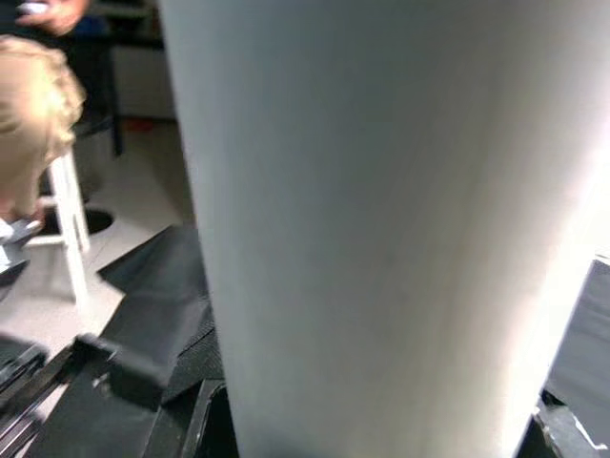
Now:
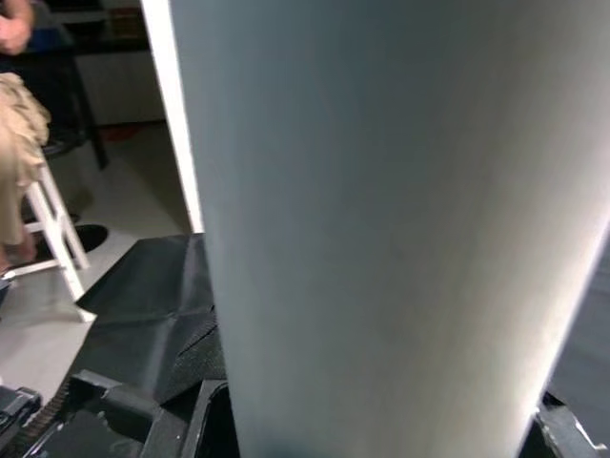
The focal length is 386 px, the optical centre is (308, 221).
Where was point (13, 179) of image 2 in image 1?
[42, 151]
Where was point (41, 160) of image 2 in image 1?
[71, 137]
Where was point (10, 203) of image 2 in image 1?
[32, 174]
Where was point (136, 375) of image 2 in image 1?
[167, 348]
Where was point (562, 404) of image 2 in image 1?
on the gripper
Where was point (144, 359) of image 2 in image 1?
[175, 334]
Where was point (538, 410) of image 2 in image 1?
on the gripper
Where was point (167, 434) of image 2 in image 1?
on the gripper
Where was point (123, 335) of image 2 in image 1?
[155, 309]
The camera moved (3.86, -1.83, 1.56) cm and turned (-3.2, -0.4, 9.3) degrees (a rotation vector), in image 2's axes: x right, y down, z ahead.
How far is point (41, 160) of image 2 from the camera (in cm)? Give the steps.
Same point in image 1: (71, 137)
Lens distortion: small
Without the rotation = (71, 137) rotated by (3.2, 0.4, -9.3) degrees = (60, 154)
Disparity in x = 60 - 41 = 19 px
Pixels from centre = 60 - 308 = -248 px
Depth = (focal length * move right - pixels from centre * move ahead) / disparity = (386 * 3.86 - (-248) * 1.56) / 19 = (1489.96 - (-386.88)) / 19 = 1876.84 / 19 = 98.8 cm
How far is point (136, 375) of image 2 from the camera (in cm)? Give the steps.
Same point in image 1: (167, 348)
Lens distortion: small
Without the rotation = (167, 348) rotated by (3.2, 0.4, -9.3) degrees = (193, 345)
Disparity in x = 193 - 136 = 57 px
Pixels from centre = 193 - 308 = -115 px
Depth = (focal length * move right - pixels from centre * move ahead) / disparity = (386 * 3.86 - (-115) * 1.56) / 57 = (1489.96 - (-179.4)) / 57 = 1669.36 / 57 = 29.3 cm
